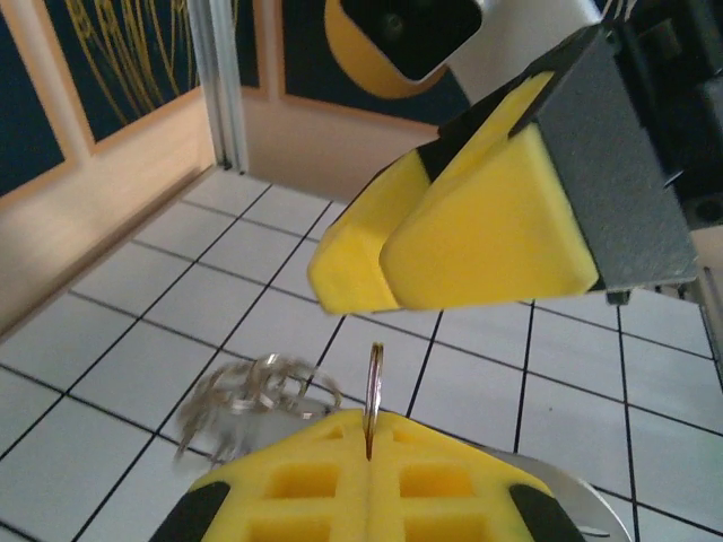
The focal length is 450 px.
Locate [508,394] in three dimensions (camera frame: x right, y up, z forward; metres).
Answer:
(0.148, -0.120, 0.442)

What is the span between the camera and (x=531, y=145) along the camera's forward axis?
0.08 metres

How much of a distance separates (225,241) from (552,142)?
540 mm

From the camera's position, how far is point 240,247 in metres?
0.57

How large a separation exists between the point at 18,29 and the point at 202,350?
1.123 ft

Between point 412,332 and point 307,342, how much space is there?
4.54 inches

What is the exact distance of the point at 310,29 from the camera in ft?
1.97

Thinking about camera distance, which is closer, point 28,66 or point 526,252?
point 526,252

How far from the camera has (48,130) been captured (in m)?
0.46

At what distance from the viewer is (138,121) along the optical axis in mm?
572

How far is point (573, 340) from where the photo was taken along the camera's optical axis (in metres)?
0.50

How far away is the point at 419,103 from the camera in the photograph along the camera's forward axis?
61.4cm

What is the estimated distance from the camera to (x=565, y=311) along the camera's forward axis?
532 millimetres

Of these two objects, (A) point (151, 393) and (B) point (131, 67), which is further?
(B) point (131, 67)

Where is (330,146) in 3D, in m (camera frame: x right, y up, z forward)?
(-0.045, 0.200, 0.700)

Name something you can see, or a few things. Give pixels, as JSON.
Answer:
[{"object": "chain", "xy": [251, 395]}]

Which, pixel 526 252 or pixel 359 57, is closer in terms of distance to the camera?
pixel 526 252

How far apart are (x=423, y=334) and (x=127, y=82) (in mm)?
464
